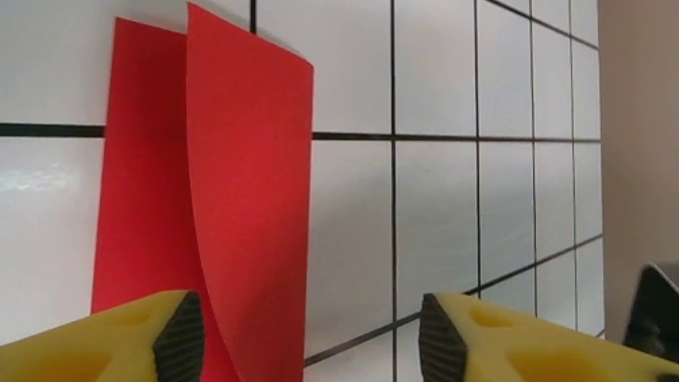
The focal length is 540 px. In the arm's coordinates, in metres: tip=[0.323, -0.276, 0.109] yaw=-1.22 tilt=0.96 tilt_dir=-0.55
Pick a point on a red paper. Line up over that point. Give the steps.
Red paper: at (208, 128)
Spot straight below the gripper: (63, 251)
Gap right in the picture: about 0.050 m
Gap up in the picture: about 0.039 m
Picture right, in the arm's axes = (cos(yaw), sin(yaw)) = (cos(-1.22), sin(-1.22)) = (0.344, -0.939)
Picture up, in the arm's axes = (-sin(yaw), cos(yaw)) = (0.939, 0.344)
Move = gap right * picture right + gap up * picture up = 0.050 * (0.344, -0.939) + 0.039 * (0.939, 0.344) = (0.054, -0.034) m
New position = tip + move = (0.323, -0.276) + (0.054, -0.034) = (0.377, -0.310) m
Length of the move = sqrt(0.054^2 + (-0.034)^2) = 0.064 m
Lined up to begin with (within 0.02 m)? 0.064 >= 0.02, so no
